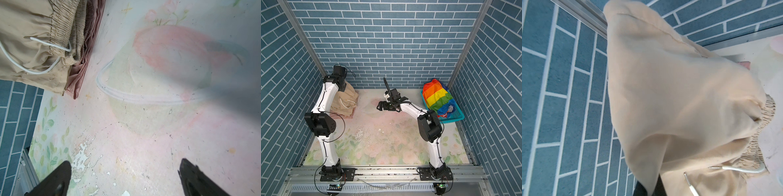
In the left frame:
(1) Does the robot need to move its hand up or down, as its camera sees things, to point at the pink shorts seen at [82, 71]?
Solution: Up in the wrist-cam view.
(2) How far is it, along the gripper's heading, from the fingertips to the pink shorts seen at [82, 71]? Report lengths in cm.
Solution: 26.4 cm along the approach axis.
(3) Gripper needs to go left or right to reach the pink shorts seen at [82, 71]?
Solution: I'm going with left.
